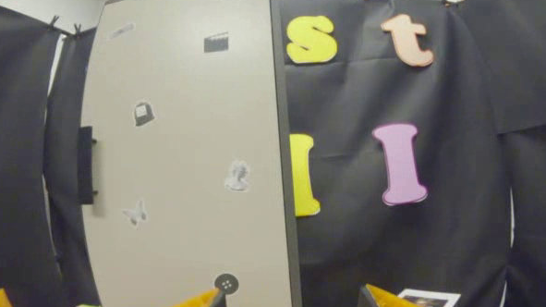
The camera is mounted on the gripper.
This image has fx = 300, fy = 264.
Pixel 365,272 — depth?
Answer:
94.5cm.
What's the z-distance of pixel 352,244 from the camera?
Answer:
About 96.1cm from the camera.
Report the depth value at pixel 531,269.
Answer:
Depth: 65.6cm.
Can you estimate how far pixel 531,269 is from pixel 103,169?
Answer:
Around 127.4cm, point to point.
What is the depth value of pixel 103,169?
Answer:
43.3cm or so.
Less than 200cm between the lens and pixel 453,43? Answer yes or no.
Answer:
Yes
